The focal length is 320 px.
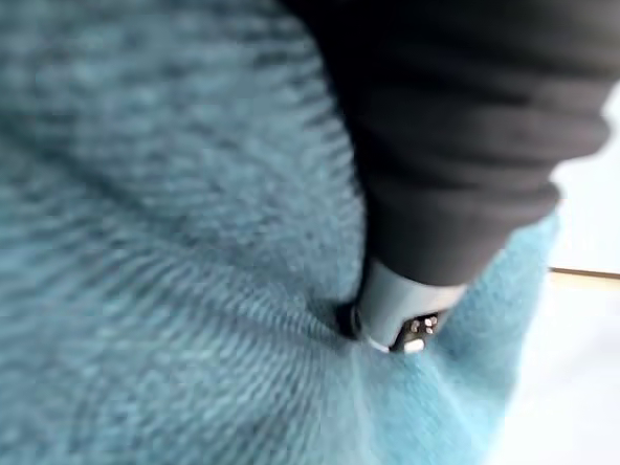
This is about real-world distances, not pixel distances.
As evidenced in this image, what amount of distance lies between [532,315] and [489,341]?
0.056 ft

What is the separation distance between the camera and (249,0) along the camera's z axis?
4.7 cm

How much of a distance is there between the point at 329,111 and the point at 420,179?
0.071ft

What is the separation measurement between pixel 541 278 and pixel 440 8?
0.318 ft

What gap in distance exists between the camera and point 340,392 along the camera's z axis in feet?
0.244

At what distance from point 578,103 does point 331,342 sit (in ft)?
0.219

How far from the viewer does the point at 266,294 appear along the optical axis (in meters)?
0.062

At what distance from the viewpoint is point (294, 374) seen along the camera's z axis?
6.4 centimetres

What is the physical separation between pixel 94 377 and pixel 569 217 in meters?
0.887

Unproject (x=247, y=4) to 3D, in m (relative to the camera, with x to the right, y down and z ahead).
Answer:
(-0.009, -0.033, 0.047)

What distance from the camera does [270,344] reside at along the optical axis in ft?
0.198

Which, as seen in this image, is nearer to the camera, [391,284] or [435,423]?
[391,284]

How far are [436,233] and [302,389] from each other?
4.2cm

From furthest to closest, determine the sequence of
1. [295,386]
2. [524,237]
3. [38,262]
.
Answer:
[524,237], [295,386], [38,262]

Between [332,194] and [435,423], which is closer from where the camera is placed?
[332,194]

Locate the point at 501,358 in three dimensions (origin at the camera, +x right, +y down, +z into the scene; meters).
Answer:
(0.073, 0.048, 0.119)

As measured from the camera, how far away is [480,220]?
0.204 feet

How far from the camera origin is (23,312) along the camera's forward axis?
3.7 cm

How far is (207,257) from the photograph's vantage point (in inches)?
2.15

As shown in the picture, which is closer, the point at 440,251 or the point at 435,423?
the point at 440,251

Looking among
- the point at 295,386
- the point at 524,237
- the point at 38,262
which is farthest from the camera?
the point at 524,237

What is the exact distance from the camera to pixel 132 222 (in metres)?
0.047

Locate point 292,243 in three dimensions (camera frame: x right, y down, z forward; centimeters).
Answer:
(-0.4, 0.2, 6.4)
